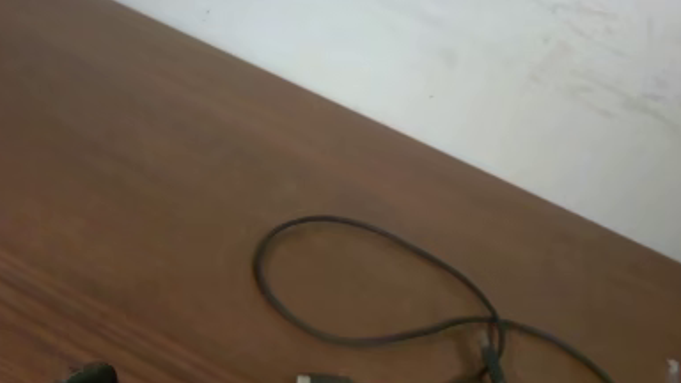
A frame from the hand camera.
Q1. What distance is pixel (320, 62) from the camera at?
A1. Pixel (320, 62) sits about 634 mm away.

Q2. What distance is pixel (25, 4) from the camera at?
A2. Pixel (25, 4) sits about 602 mm away.

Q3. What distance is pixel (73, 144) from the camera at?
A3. Pixel (73, 144) sits about 430 mm away.

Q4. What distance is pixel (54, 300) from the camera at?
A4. Pixel (54, 300) sits about 310 mm away.

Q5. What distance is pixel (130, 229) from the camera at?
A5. Pixel (130, 229) sits about 372 mm away.

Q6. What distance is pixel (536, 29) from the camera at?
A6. Pixel (536, 29) sits about 543 mm away.

